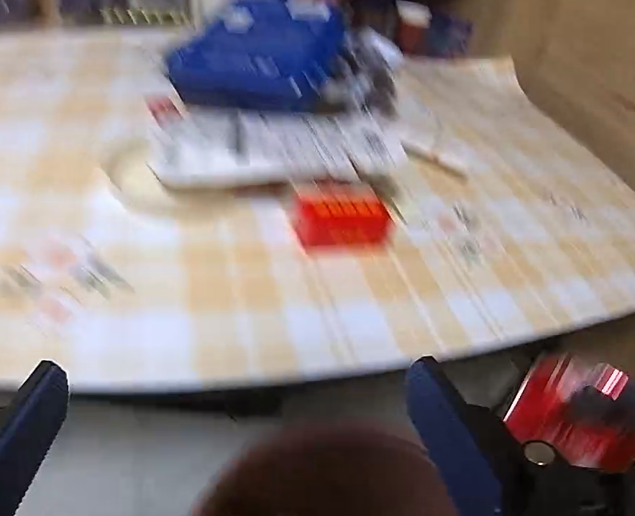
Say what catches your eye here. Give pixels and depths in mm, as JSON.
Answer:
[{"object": "red box", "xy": [341, 220], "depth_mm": 264}, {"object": "blue box", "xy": [257, 54], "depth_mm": 347}, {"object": "crushed red can", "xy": [564, 420], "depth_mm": 179}]

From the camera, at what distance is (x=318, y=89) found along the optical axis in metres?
0.35

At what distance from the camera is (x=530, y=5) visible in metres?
0.70

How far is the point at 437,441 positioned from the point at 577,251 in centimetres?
34.0

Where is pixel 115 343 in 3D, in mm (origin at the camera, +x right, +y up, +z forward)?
(-90, -40, 184)

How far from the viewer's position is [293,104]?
0.34 meters

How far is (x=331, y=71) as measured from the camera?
1.173ft

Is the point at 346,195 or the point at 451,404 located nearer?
the point at 451,404

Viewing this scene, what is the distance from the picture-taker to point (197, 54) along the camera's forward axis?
352 mm

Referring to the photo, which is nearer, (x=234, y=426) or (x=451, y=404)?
(x=451, y=404)

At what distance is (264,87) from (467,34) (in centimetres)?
70.5

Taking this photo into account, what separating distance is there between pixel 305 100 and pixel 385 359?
217 millimetres

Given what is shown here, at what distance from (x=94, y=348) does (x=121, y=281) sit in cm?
4.5

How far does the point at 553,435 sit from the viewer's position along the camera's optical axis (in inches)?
7.12

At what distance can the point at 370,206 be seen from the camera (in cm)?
27.7

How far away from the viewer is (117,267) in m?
0.22

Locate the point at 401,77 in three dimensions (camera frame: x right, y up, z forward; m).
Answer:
(0.130, 0.256, 0.599)

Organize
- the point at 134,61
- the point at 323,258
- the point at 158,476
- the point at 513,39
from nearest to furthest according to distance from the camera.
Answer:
the point at 323,258, the point at 134,61, the point at 158,476, the point at 513,39
